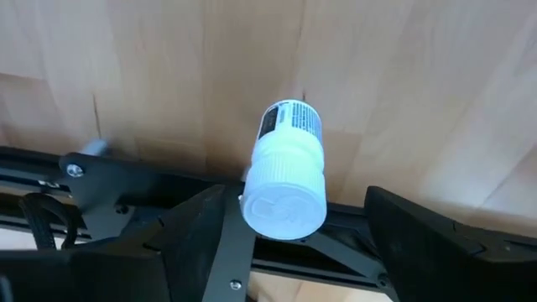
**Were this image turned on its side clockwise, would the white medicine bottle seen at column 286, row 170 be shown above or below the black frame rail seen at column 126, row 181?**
below

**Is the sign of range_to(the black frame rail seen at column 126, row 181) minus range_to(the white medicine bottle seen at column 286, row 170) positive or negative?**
positive

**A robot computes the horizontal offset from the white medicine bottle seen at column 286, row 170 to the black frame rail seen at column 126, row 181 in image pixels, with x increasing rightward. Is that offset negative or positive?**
negative

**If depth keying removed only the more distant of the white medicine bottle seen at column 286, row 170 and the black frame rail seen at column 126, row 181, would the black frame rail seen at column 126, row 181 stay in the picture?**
no

